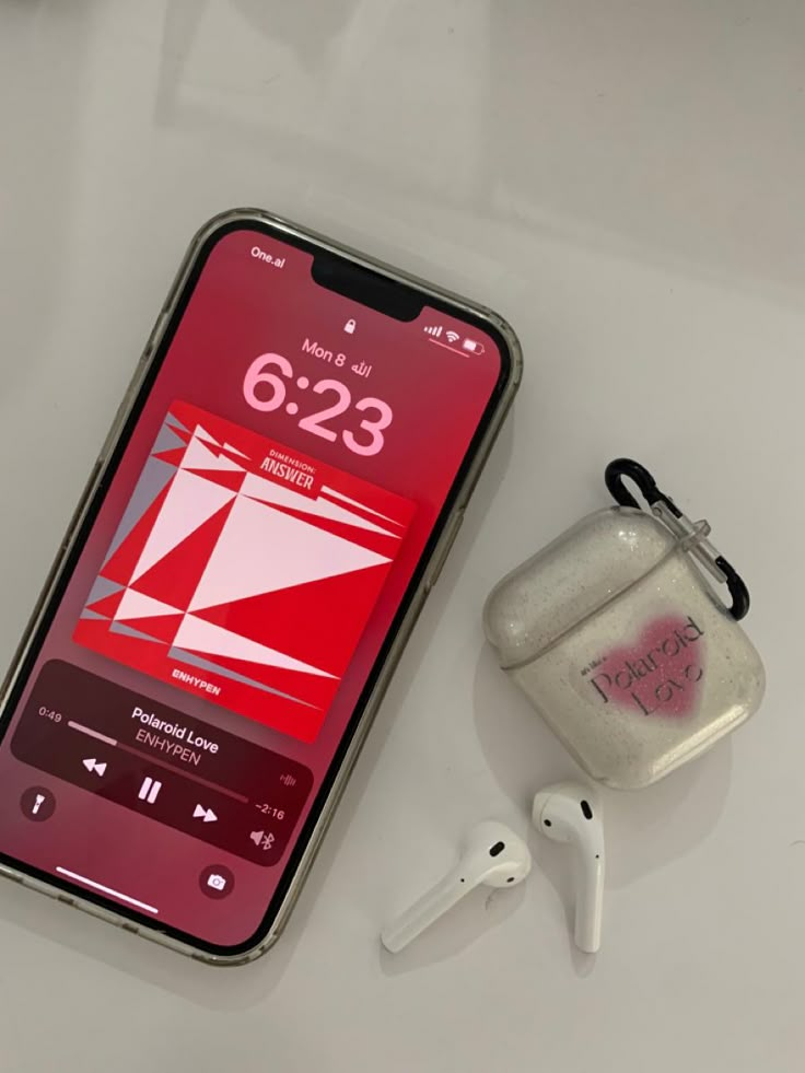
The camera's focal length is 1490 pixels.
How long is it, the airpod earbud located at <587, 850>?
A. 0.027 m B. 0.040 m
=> B
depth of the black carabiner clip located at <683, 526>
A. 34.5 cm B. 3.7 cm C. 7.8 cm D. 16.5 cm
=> A
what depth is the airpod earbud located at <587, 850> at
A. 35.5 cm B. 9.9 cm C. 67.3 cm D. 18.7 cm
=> A
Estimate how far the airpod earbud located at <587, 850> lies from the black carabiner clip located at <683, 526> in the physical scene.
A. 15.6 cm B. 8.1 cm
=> B
